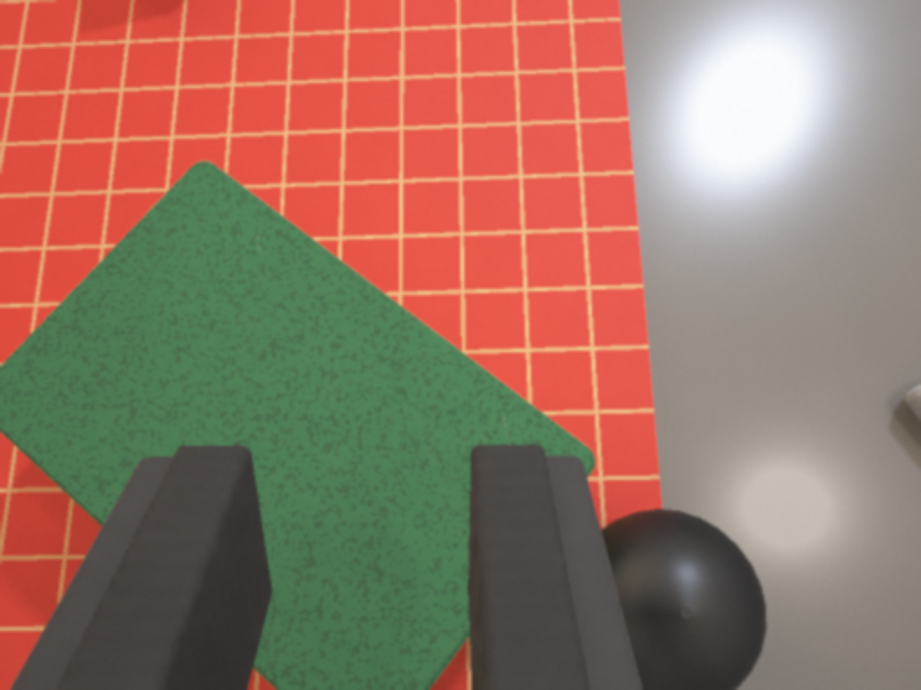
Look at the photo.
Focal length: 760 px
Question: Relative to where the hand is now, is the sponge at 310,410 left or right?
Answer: left

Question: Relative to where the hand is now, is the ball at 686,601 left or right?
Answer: right

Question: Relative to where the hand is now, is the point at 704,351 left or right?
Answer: right

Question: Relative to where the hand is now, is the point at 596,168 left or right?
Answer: right

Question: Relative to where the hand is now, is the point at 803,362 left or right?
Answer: right

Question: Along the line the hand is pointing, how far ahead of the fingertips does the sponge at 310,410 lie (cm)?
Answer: 6

